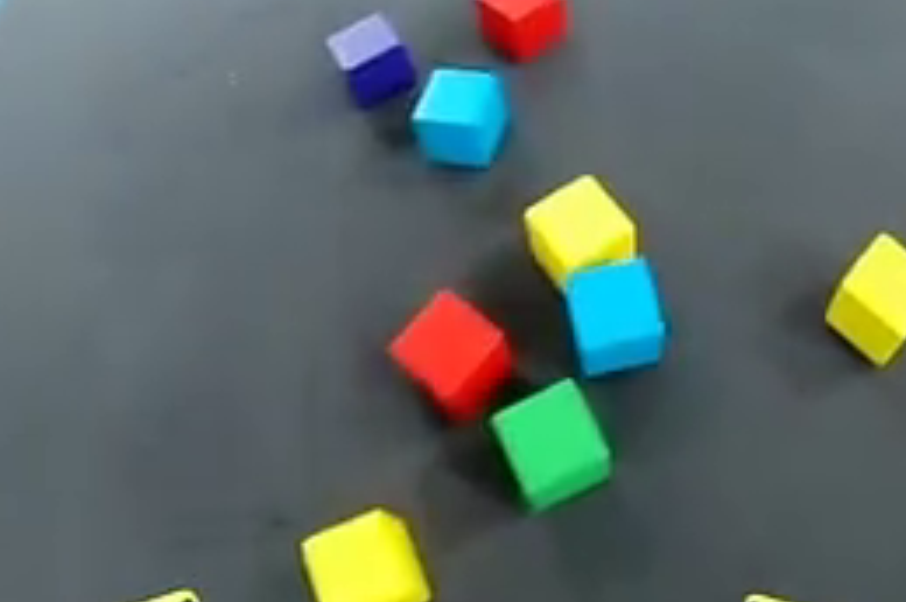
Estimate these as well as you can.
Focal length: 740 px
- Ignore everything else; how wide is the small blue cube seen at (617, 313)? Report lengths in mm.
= 32
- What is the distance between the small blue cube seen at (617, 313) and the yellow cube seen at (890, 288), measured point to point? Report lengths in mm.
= 102
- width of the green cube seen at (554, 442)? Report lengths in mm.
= 30
